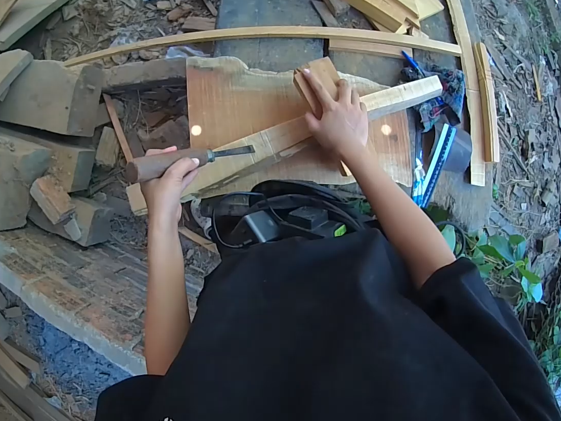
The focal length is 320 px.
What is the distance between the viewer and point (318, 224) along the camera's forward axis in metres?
0.396

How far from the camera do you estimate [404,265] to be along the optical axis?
0.349 metres

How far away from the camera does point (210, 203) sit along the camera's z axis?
622 millimetres

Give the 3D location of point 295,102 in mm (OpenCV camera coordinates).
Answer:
(33, -212, 596)

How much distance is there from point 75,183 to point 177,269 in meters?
0.908

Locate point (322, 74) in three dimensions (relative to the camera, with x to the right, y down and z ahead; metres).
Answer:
(0.074, -0.226, 0.486)

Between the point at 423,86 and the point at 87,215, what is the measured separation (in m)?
1.124

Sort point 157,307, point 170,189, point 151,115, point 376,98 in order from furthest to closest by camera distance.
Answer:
point 151,115, point 376,98, point 170,189, point 157,307

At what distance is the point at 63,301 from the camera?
0.660 m

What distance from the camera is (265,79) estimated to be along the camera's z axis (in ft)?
1.947

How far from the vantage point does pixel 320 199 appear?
1.375ft

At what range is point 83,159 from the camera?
39.30 inches

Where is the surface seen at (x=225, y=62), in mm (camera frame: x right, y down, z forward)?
(-107, -309, 594)

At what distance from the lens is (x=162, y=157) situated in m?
0.383

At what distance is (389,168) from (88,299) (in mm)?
839

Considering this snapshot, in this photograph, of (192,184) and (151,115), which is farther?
(151,115)

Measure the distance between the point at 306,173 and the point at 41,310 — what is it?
747mm

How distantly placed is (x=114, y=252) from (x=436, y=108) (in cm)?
124.4

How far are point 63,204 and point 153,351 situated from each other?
89.1 cm

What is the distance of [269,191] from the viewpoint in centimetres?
47.6

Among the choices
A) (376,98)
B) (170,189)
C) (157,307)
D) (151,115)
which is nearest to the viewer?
(157,307)

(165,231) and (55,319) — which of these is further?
(55,319)
